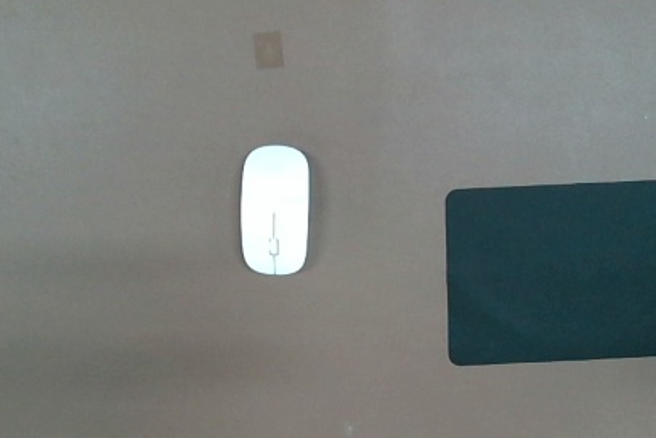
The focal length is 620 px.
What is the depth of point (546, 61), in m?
0.529
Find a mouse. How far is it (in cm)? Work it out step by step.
Pixel: (275, 210)
Edges: (275, 145), (275, 275)
Size in the image = 275 - 145 = 130 px
True size ~ 11.4 cm
Depth = focal length * true size / size in the image = 620 * 11.4 / 130 = 54.4 cm
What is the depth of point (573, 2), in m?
0.520
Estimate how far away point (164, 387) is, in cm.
58.5
